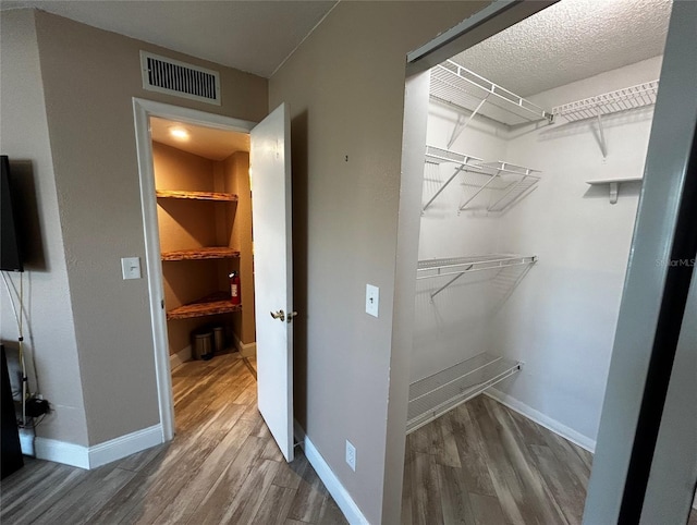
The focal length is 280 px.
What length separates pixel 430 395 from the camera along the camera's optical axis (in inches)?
75.9

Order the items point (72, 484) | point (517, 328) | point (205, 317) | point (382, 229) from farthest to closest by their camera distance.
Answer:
point (205, 317), point (517, 328), point (72, 484), point (382, 229)

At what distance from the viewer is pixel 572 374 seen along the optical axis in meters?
1.95

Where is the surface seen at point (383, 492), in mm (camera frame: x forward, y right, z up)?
(1161, 147, -958)

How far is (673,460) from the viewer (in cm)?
28

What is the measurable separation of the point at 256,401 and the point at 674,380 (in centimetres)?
254

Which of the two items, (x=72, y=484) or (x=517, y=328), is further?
(x=517, y=328)

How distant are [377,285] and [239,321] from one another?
8.23 feet

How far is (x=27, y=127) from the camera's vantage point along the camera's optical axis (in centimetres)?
138

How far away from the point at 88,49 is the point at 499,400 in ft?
11.6

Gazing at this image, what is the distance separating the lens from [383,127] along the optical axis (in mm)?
1024

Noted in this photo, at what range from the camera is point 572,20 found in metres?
1.20

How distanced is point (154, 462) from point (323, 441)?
3.53 feet

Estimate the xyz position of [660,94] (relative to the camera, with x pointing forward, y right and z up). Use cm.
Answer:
(29, 33, 18)

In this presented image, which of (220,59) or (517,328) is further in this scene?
(517,328)

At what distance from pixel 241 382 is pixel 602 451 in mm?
2752

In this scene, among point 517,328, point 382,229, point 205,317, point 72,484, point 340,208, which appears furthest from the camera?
point 205,317

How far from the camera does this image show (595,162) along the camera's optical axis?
1778 mm

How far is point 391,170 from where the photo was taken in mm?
1007

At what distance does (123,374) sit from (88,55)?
5.72ft

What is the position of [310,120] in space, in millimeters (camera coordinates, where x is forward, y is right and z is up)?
(1479, -199, 753)

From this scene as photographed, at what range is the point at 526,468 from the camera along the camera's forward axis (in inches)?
67.6

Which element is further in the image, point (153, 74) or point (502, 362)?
point (502, 362)
